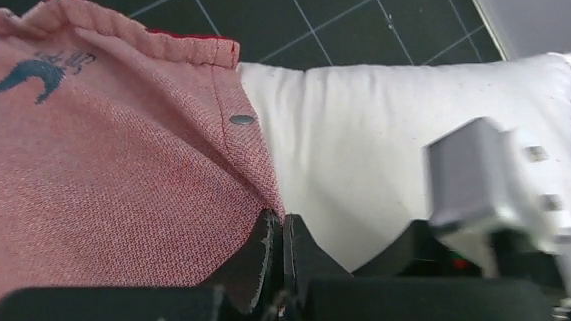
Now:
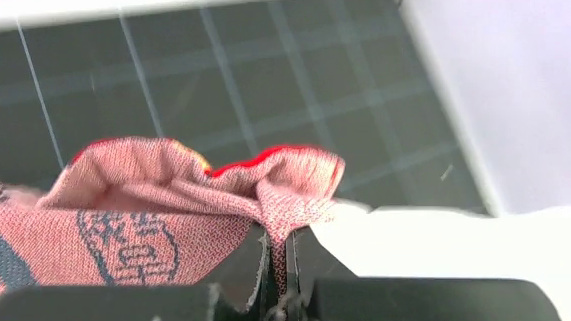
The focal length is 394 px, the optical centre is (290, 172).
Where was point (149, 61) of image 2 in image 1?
out of view
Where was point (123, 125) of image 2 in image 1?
out of view
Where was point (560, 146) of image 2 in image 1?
out of view
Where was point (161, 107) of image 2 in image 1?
out of view
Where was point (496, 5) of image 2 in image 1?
out of view
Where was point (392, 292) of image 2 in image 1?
on the gripper
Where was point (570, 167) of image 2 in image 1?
out of view
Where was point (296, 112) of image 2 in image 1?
out of view
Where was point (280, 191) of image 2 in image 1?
moved
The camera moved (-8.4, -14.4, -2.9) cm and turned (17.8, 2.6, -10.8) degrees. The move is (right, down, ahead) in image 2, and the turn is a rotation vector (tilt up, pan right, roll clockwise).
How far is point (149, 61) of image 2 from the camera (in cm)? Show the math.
Same point in image 1: out of view, so can't triangulate
Estimated depth ~ 49.5 cm
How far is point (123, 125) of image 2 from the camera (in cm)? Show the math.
Same point in image 1: out of view, so can't triangulate
Estimated depth ~ 46.3 cm
